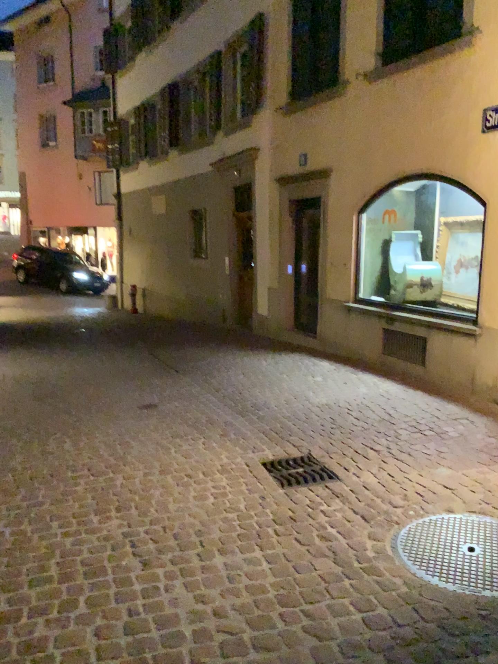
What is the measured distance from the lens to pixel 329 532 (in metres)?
2.73

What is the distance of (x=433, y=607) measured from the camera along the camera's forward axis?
7.01ft

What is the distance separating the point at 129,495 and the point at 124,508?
0.56 feet

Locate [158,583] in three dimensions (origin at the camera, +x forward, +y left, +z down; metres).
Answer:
(2.27, 0.37, 1.07)

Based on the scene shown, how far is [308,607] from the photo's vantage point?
84.1 inches

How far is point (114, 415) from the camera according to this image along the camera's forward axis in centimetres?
468

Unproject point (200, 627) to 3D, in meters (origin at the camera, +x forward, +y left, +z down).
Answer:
(2.02, 0.18, 1.11)

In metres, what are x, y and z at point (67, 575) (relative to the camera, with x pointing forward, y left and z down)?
(2.31, 0.76, 1.06)

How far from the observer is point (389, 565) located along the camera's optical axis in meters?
2.42

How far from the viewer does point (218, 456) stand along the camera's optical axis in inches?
150

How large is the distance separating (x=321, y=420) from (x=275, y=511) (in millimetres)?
1647

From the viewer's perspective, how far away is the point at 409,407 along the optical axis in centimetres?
474

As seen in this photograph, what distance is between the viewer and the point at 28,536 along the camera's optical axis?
2.63 metres

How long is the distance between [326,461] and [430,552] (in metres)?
1.20

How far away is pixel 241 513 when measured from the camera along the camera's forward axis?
2.93 meters

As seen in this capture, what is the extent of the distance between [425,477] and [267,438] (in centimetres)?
124
